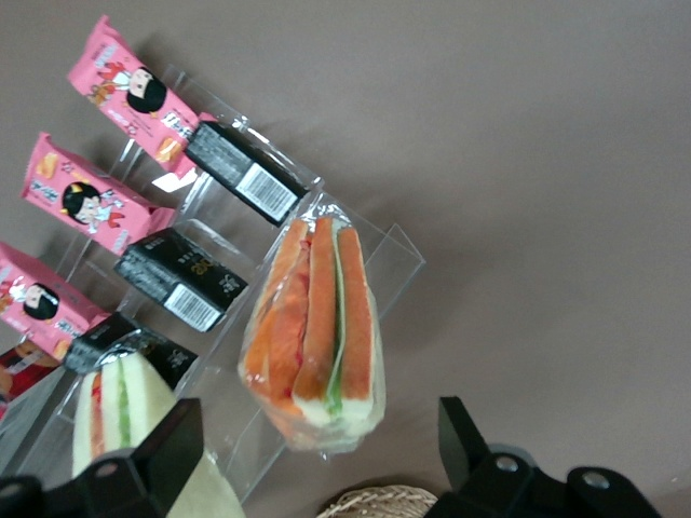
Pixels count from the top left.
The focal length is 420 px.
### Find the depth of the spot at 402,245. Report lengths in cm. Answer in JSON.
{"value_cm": 40.0}

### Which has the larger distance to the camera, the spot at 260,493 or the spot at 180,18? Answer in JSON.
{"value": "spot at 260,493"}

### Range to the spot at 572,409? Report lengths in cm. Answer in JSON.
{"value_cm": 43.5}

